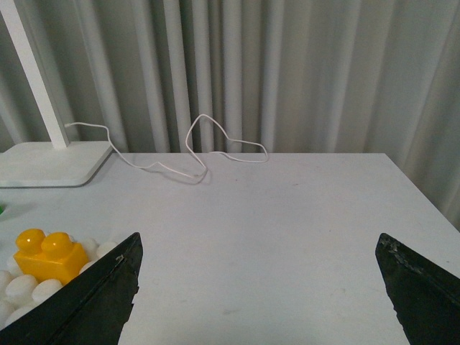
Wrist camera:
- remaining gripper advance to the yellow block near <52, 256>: 4.9in.
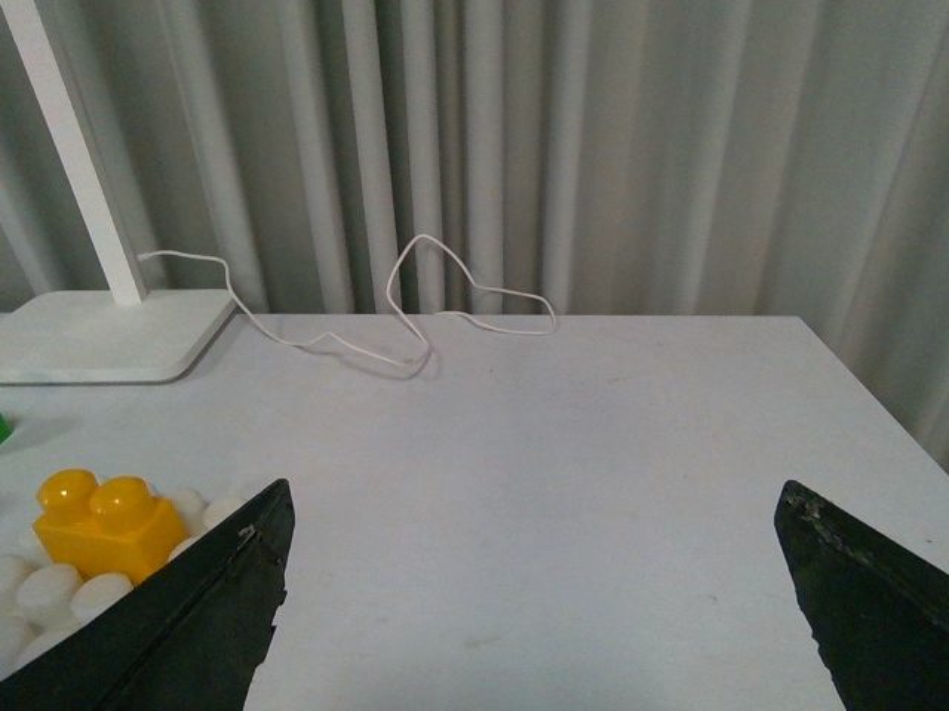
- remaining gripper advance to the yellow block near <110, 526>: 5.0in.
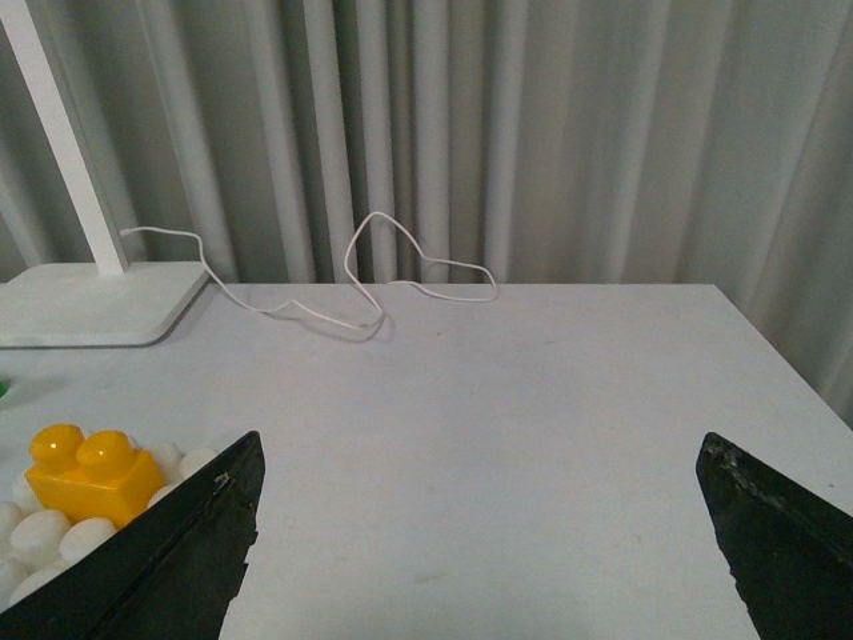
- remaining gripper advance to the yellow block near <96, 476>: 4.9in.
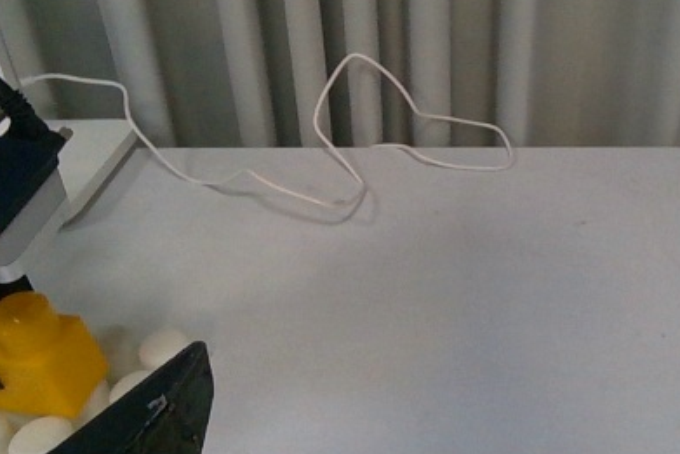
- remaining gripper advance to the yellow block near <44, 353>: 5.8in.
